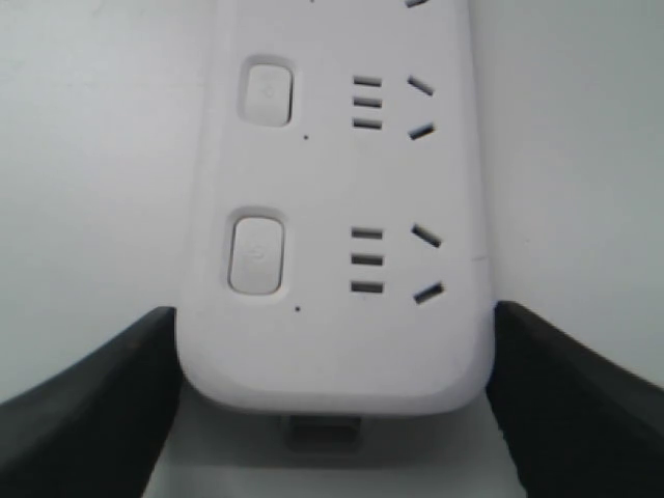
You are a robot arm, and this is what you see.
What's the camera's distance to the surface at (541, 186)?
A: 0.164 metres
B: 0.085 metres
A
Find the distance between the surface at (319, 403) and the camera.
A: 0.158 metres
B: 0.105 metres
B
Hey, which is nearer the camera, the surface at (540, 444) or the surface at (542, 155)?
A: the surface at (540, 444)
B: the surface at (542, 155)
A
From where the camera sits, does the surface at (271, 130) lie nearer than the surface at (40, 392)?
A: Yes
B: No
B
In this picture, how far from the camera is the surface at (388, 293)?
A: 0.249 metres
B: 0.114 metres
B
What's the length of the vector from the surface at (40, 392) to the surface at (542, 155)?
A: 0.073 metres
B: 0.152 metres
B
Based on this photo, what's the distance between the surface at (271, 130) and the surface at (541, 186)?
A: 0.039 metres
B: 0.060 metres
C: 0.025 metres
D: 0.091 metres
D
Work out how far the surface at (540, 444) is from the surface at (319, 403).
A: 0.009 metres
B: 0.043 metres
C: 0.020 metres
B
